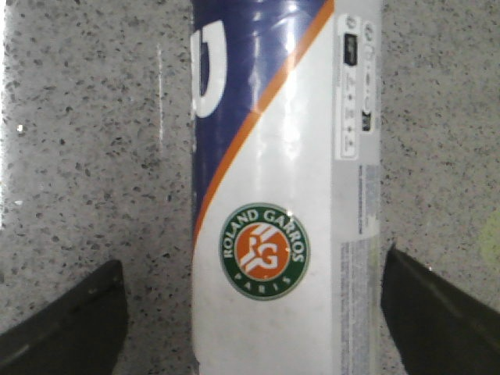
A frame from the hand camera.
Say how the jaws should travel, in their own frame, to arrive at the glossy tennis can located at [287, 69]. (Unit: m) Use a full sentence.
Relative to the jaws and in their own frame, the glossy tennis can is 0.005 meters right, 0.064 meters up and 0.013 meters back.
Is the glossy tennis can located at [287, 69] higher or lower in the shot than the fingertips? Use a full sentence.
The glossy tennis can located at [287, 69] is higher in the shot.
